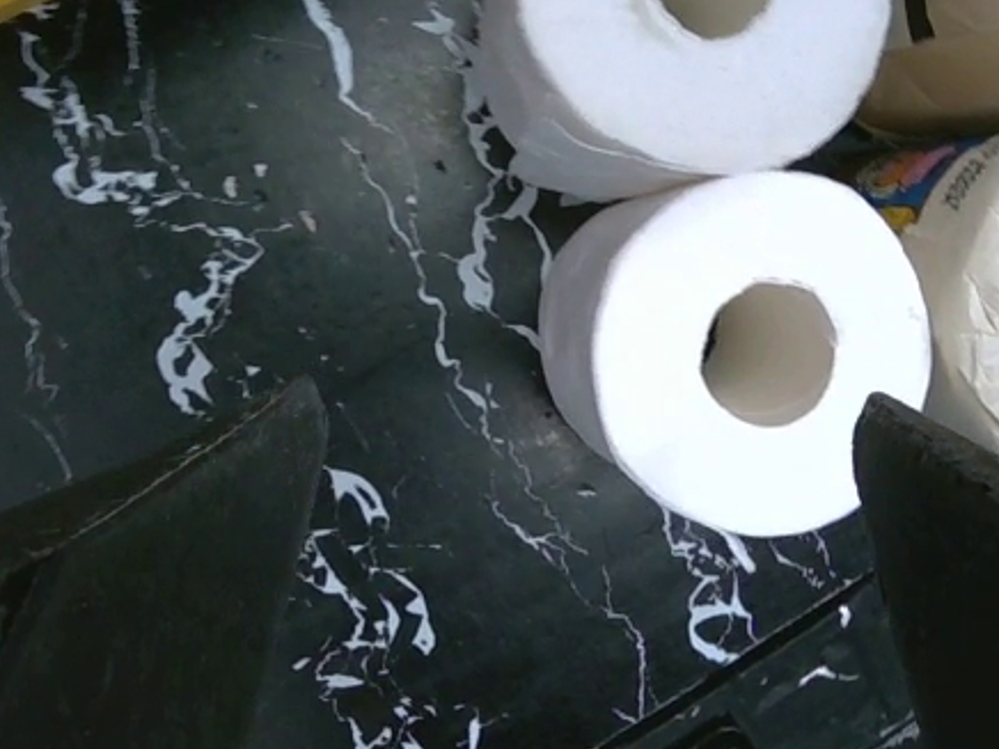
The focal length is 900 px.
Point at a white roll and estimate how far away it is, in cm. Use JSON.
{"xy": [775, 266], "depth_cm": 25.2}
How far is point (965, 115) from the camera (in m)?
0.303
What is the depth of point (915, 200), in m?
0.287
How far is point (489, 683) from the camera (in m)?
0.340
